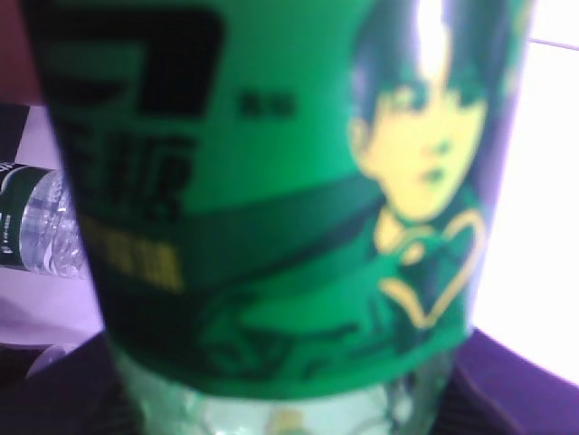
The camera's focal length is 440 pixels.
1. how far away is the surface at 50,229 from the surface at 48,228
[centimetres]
about 0.1 cm
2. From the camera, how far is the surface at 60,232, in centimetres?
about 26.1 cm
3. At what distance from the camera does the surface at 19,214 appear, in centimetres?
about 25.7 cm
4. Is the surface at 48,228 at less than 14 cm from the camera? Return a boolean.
false
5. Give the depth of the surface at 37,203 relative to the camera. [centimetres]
about 26.1 cm
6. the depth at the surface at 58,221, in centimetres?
about 26.1 cm
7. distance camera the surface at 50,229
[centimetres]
about 26.1 cm
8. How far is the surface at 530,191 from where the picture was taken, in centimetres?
about 34.8 cm
